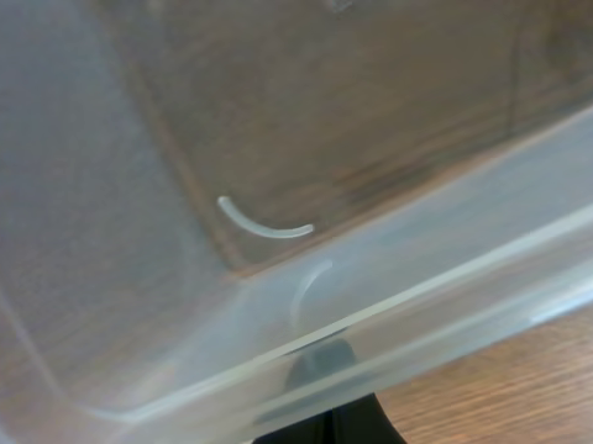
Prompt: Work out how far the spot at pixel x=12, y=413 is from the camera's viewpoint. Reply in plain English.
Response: 0.200 meters.

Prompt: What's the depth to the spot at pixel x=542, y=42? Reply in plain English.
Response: It's 0.132 meters away.

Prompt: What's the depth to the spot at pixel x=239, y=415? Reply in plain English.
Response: Looks like 0.175 meters.

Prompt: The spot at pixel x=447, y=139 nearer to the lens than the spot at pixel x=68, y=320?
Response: yes

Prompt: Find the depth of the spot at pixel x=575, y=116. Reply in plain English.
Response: The depth is 0.132 meters.

